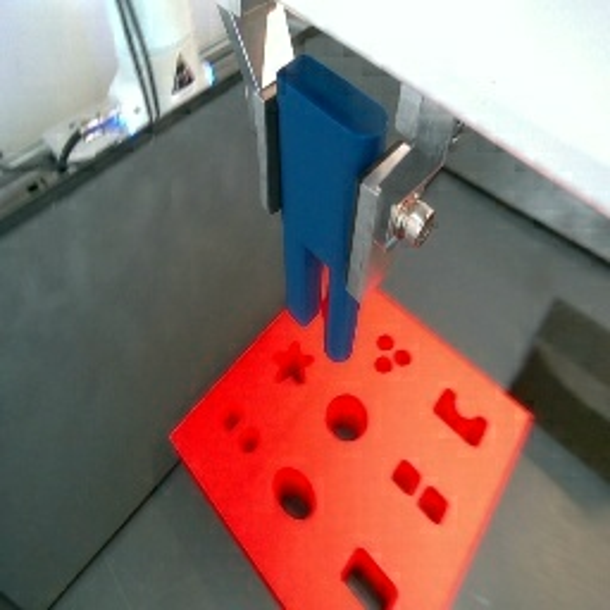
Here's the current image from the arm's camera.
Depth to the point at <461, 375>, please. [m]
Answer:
About 0.352 metres.
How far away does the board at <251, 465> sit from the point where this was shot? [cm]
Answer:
About 31.6 centimetres.
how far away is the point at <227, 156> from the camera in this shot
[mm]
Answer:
About 395 millimetres.
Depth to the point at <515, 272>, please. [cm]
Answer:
About 48.1 centimetres.
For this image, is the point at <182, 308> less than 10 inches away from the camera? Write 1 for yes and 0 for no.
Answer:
0
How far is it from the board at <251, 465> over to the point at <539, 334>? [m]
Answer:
About 0.341 metres.
